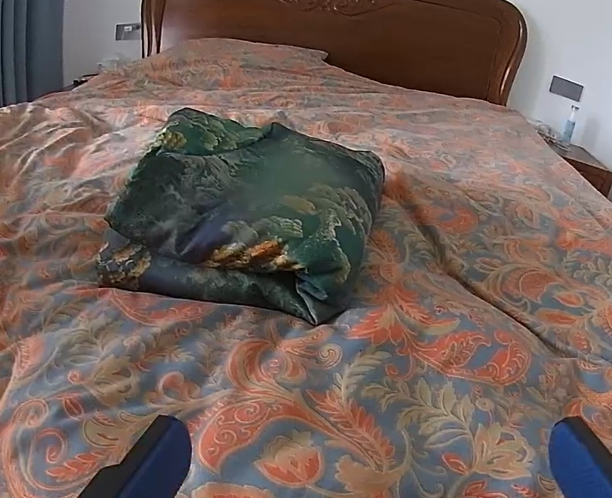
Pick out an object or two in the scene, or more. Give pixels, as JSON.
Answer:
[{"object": "nightstand", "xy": [588, 166]}]

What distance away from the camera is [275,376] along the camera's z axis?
0.31 meters

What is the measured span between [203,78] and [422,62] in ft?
3.00

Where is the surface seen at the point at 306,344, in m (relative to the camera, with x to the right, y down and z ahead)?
(0.000, 0.076, 0.345)

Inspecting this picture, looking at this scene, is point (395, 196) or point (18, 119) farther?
point (18, 119)

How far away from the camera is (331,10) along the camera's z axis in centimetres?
169.3

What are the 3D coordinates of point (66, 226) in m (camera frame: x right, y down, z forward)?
(-0.304, -0.033, 0.496)

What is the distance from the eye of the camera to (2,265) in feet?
1.39

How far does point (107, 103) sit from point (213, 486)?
3.968ft

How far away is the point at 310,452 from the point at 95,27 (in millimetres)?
2462

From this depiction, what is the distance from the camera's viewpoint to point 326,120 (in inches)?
42.45

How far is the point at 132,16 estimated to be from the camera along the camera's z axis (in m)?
1.91

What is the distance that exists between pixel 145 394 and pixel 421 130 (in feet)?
3.37

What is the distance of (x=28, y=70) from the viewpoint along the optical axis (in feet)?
6.08

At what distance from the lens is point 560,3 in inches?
61.52

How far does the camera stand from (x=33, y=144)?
0.76 metres

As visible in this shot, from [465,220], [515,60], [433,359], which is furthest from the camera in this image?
[515,60]

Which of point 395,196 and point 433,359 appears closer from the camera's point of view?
point 433,359
